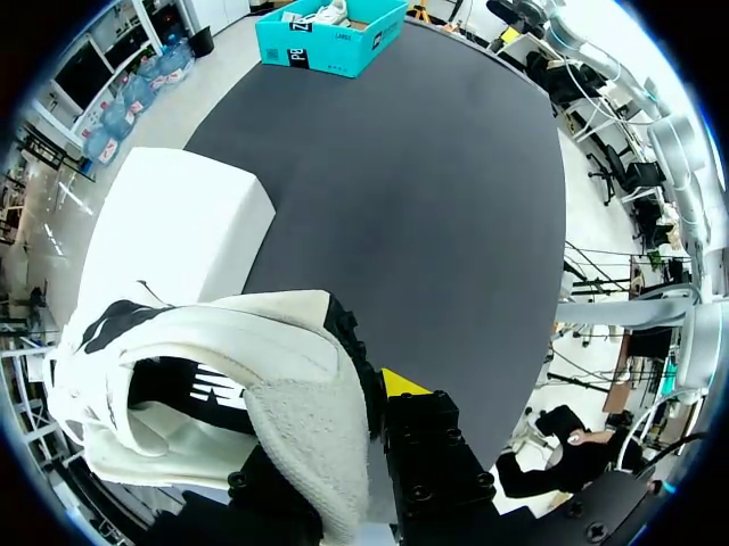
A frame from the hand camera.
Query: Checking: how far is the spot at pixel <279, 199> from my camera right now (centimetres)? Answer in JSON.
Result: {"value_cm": 40}
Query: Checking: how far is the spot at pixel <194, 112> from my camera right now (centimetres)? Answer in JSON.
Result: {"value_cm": 37}
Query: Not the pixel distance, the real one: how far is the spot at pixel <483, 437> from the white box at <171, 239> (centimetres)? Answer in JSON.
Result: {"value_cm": 69}
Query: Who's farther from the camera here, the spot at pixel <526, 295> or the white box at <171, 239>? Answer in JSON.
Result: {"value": "spot at pixel <526, 295>"}
